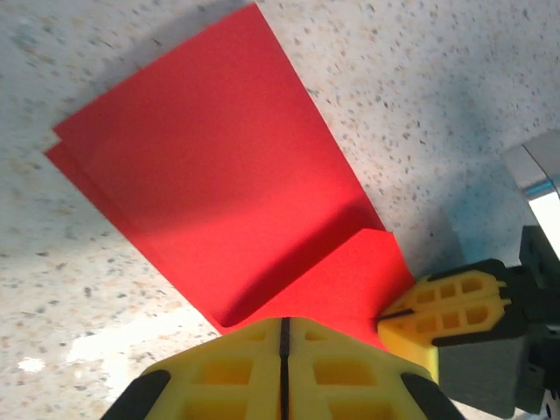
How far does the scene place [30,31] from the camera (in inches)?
4.57

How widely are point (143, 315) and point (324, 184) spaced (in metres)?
0.101

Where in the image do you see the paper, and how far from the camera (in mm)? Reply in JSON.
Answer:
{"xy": [218, 176], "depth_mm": 148}

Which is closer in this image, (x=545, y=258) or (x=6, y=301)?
(x=6, y=301)

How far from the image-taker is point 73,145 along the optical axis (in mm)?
126

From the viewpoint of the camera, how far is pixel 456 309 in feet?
0.541

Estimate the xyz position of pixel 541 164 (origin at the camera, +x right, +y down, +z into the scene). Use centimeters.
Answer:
(9.8, -1.7, 12.6)

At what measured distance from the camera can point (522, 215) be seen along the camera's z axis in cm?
22.9

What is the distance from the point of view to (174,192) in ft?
0.466

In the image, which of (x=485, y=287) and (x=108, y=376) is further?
(x=485, y=287)

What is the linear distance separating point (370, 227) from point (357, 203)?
1.6 centimetres

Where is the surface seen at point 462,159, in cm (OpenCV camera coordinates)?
(10.8, -2.9, 20.0)

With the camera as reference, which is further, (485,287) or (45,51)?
(485,287)

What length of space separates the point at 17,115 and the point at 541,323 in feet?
0.705

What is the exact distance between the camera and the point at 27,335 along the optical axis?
130mm

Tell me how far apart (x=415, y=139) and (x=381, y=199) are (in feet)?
0.125

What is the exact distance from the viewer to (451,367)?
0.512 feet

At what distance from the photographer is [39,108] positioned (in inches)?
4.74
